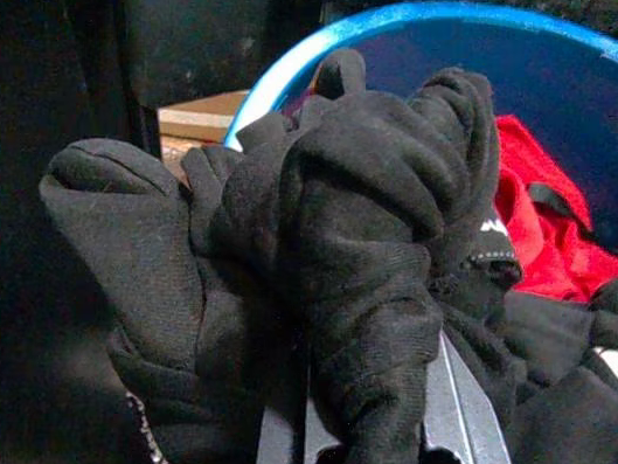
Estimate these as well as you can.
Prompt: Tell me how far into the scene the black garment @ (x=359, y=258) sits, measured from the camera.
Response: 0.074 m

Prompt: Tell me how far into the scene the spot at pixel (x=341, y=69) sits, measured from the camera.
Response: 0.182 m

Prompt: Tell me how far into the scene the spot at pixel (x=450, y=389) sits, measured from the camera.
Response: 0.073 m

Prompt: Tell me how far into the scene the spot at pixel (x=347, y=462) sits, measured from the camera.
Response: 0.065 m

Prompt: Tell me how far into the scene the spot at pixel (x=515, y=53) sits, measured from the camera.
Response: 0.302 m

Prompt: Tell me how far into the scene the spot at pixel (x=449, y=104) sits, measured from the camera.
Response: 0.100 m

